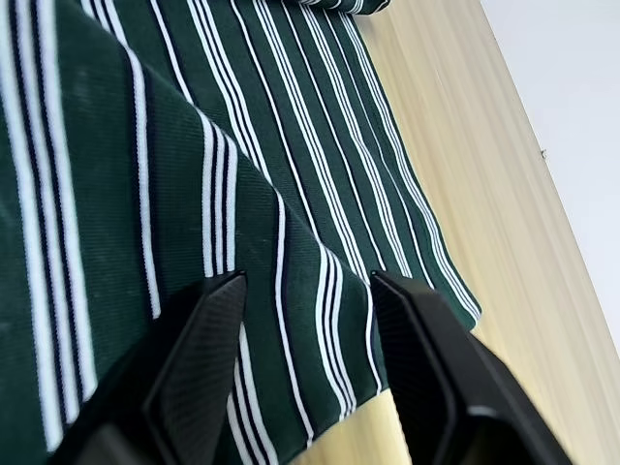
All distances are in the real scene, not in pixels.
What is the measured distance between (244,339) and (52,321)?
51 millimetres

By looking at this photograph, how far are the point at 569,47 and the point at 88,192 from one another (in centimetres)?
80.2

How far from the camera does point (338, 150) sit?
168 millimetres

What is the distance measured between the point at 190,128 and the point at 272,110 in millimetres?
62

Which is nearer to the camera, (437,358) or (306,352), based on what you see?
(437,358)

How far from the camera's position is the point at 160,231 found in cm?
8.7

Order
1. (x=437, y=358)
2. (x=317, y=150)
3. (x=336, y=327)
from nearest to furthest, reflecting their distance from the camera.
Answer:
(x=437, y=358) < (x=336, y=327) < (x=317, y=150)

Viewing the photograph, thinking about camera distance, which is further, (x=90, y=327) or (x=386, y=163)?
(x=386, y=163)

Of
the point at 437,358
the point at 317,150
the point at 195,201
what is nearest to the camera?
the point at 437,358

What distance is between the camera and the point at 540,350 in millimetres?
262

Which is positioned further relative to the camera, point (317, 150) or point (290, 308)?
point (317, 150)

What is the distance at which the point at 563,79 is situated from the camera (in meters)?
0.550

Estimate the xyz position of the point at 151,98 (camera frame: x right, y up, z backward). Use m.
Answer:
(-0.046, 0.044, -0.085)

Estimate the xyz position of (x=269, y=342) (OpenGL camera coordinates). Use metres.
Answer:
(-0.014, -0.032, -0.103)

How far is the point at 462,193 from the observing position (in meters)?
0.255

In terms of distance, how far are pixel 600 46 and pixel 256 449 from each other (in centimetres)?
79.6

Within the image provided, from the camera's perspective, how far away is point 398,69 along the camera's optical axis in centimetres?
24.5

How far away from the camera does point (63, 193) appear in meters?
0.071

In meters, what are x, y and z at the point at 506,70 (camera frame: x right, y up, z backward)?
(0.394, 0.366, -0.590)

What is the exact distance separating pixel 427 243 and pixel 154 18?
0.592ft

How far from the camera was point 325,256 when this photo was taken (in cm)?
12.4

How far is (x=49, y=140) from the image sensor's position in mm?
70

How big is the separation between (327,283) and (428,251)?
0.101m
